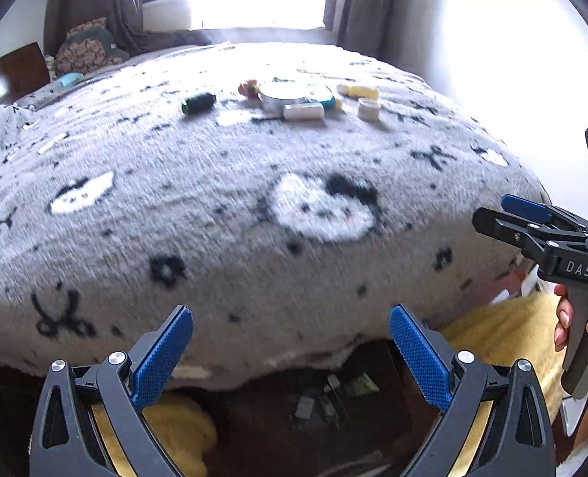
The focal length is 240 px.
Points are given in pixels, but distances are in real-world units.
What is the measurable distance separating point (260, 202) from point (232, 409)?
517 mm

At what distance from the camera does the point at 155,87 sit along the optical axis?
428 millimetres

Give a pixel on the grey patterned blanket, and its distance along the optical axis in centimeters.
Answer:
[222,205], 18.3 centimeters

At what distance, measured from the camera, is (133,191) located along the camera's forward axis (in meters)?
0.187

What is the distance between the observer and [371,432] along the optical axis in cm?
40.5

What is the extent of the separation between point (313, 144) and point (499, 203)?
0.257 m

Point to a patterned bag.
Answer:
[83,48]

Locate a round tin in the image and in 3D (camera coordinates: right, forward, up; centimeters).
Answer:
(280, 95), at (-1.8, 29.7, 20.0)

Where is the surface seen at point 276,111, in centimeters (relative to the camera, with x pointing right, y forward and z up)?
(-2.4, 30.9, 17.9)

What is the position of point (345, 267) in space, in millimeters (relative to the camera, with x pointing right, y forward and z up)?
(39, 181, -22)

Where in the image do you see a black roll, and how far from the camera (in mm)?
[198,102], 296 mm

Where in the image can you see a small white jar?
(368, 108)

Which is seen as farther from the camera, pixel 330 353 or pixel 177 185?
pixel 330 353

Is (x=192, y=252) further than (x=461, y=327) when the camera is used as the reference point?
No

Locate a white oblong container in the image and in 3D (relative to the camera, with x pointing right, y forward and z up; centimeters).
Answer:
(304, 112), at (1.3, 29.3, 16.8)

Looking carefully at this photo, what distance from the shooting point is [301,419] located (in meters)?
0.441

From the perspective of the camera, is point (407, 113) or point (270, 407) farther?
point (270, 407)

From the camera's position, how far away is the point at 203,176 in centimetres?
20.3

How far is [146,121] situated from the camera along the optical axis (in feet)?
0.960

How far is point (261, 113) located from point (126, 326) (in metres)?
0.303

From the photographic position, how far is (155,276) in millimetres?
151

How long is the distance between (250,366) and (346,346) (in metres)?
0.118

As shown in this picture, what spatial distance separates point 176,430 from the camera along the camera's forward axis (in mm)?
242
